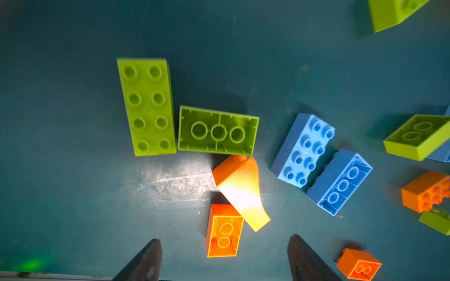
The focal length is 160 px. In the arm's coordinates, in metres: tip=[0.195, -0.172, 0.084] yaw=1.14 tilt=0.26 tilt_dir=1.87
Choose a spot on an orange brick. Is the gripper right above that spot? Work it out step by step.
Orange brick: at (225, 223)
Going straight down, the gripper lands at: (206, 181)
Error right in the picture ≈ 0.016 m
Error up in the picture ≈ -0.037 m
Picture right, in the arm's axes = (cos(yaw), sin(yaw)) = (cos(1.14), sin(1.14)) = (0.418, 0.909)
Picture up, in the arm's axes = (-sin(yaw), cos(yaw)) = (-0.909, 0.418)
Move = error right × picture right + error up × picture up = 0.016 × (0.418, 0.909) + (-0.037) × (-0.909, 0.418) = (0.040, -0.001) m
Goal = tip + move = (0.195, -0.172) + (0.040, -0.001) = (0.235, -0.173) m
Length of the move = √(0.040² + (-0.001)²) = 0.040 m
Lined up (within 0.02 m)? 0.040 ≥ 0.02, so no
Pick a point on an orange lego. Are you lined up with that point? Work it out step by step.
Orange lego: at (236, 174)
Going straight down, the gripper lands at: (206, 181)
Error right in the picture ≈ 0.022 m
Error up in the picture ≈ 0.019 m
Picture right, in the arm's axes = (cos(yaw), sin(yaw)) = (cos(1.14), sin(1.14)) = (0.418, 0.909)
Picture up, in the arm's axes = (-sin(yaw), cos(yaw)) = (-0.909, 0.418)
Move = error right × picture right + error up × picture up = 0.022 × (0.418, 0.909) + 0.019 × (-0.909, 0.418) = (-0.008, 0.028) m
Goal = tip + move = (0.195, -0.172) + (-0.008, 0.028) = (0.187, -0.144) m
Length of the move = √((-0.008)² + 0.028²) = 0.029 m
Lined up (within 0.02 m)? 0.029 ≥ 0.02, so no
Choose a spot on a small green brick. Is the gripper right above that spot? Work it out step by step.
Small green brick: at (144, 74)
Going straight down, the gripper lands at: (206, 181)
Error right in the picture ≈ -0.044 m
Error up in the picture ≈ 0.092 m
Picture right, in the arm's axes = (cos(yaw), sin(yaw)) = (cos(1.14), sin(1.14)) = (0.418, 0.909)
Picture up, in the arm's axes = (-sin(yaw), cos(yaw)) = (-0.909, 0.418)
Move = error right × picture right + error up × picture up = -0.044 × (0.418, 0.909) + 0.092 × (-0.909, 0.418) = (-0.102, -0.002) m
Goal = tip + move = (0.195, -0.172) + (-0.102, -0.002) = (0.093, -0.174) m
Length of the move = √((-0.102)² + (-0.002)²) = 0.102 m
Lined up (within 0.02 m)? 0.102 ≥ 0.02, so no
